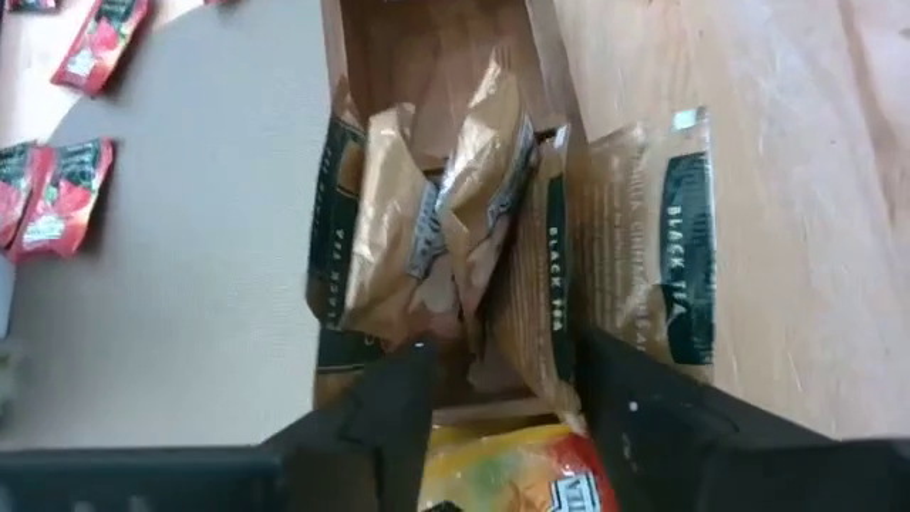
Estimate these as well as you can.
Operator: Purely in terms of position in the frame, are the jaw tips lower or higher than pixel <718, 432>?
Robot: Higher
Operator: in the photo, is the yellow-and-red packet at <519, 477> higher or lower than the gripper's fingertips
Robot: Lower
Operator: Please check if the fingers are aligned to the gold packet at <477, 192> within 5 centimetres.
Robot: Yes
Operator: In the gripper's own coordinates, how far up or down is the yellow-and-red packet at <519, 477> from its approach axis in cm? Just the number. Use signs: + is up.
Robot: -3.9
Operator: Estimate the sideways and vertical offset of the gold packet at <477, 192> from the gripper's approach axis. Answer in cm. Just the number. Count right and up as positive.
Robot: [-0.6, 3.4]
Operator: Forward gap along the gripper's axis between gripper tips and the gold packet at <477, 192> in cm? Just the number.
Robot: 0.6
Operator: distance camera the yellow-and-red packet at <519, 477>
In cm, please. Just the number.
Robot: 12.1
